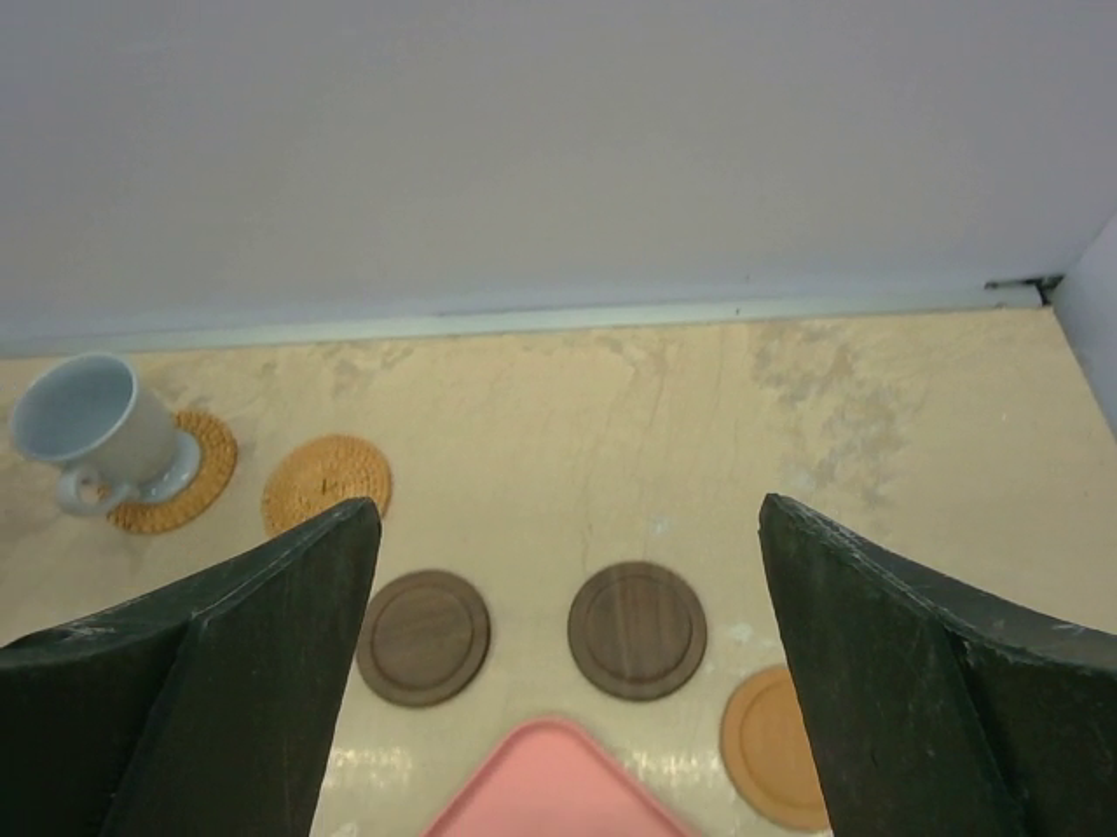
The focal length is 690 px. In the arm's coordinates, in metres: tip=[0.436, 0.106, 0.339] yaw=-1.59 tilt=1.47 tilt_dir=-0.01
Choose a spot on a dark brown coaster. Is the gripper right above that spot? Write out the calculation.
Dark brown coaster: pixel (637, 619)
Where the gripper would land: (623, 751)
Error right in the image ≈ 0.013 m
Error up in the image ≈ 0.077 m
Image right, in the arm's axes = (cos(yaw), sin(yaw)) = (cos(-1.59), sin(-1.59)) = (-0.019, -1.000)
Image up, in the arm's axes = (-sin(yaw), cos(yaw)) = (1.000, -0.019)
Move = error right * image right + error up * image up = 0.013 * (-0.019, -1.000) + 0.077 * (1.000, -0.019) = (0.077, -0.014) m
New position = tip + move = (0.436, 0.106) + (0.077, -0.014) = (0.513, 0.092) m
Distance to move = sqrt(0.077^2 + (-0.014)^2) = 0.078 m
Lined up (within 0.02 m)? 0.078 >= 0.02, so no
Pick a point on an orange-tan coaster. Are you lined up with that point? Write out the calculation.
Orange-tan coaster: pixel (335, 469)
Where the gripper would land: (623, 751)
Error right in the image ≈ -0.211 m
Error up in the image ≈ 0.196 m
Image right, in the arm's axes = (cos(yaw), sin(yaw)) = (cos(-1.59), sin(-1.59)) = (-0.019, -1.000)
Image up, in the arm's axes = (-sin(yaw), cos(yaw)) = (1.000, -0.019)
Move = error right * image right + error up * image up = -0.211 * (-0.019, -1.000) + 0.196 * (1.000, -0.019) = (0.200, 0.207) m
New position = tip + move = (0.436, 0.106) + (0.200, 0.207) = (0.636, 0.313) m
Distance to move = sqrt(0.200^2 + 0.207^2) = 0.288 m
Lined up (within 0.02 m)? 0.288 >= 0.02, so no
